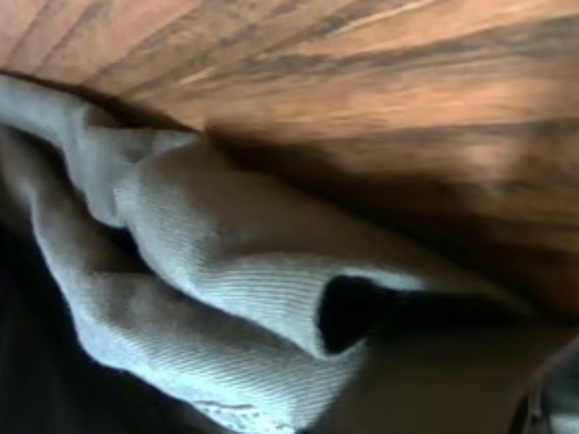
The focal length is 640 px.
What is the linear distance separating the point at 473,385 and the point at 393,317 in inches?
0.62

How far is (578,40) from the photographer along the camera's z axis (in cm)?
4.8

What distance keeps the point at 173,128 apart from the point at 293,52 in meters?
0.04

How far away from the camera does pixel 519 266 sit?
73 millimetres

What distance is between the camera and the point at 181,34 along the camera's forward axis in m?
0.09

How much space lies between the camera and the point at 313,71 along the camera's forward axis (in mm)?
76

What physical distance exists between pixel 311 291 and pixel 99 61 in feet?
0.22

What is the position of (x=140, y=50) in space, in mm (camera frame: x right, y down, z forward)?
(-23, -27, 104)

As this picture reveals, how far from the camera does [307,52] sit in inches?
2.92

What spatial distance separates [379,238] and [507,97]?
29 millimetres

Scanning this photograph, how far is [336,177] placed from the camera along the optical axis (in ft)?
0.29

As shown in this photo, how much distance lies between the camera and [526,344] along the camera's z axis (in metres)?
0.07

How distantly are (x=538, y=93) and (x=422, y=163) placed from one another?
2.1 centimetres

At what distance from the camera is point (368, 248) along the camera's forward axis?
0.260 feet

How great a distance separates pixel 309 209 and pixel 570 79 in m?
0.04

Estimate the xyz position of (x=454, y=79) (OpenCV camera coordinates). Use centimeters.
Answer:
(1.6, -1.3, 6.0)

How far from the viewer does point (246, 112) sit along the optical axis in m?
0.09

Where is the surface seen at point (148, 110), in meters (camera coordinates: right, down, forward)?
(-0.025, -0.019, 0.119)
